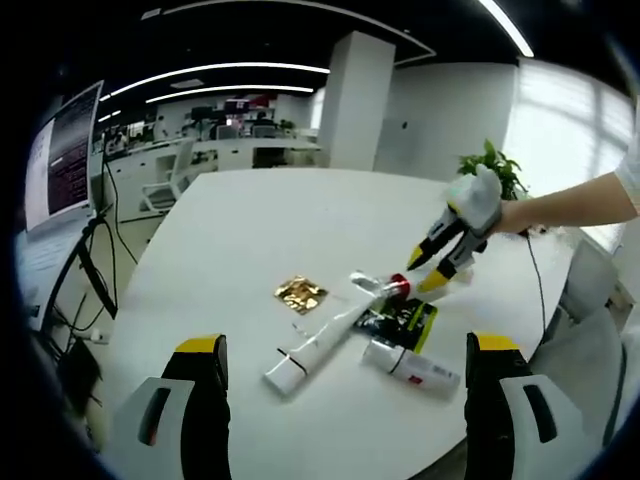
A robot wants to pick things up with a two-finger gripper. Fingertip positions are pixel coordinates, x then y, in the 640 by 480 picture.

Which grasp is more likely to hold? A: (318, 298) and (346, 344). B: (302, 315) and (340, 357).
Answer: A

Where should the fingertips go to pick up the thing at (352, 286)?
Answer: [[318, 300], [353, 336]]

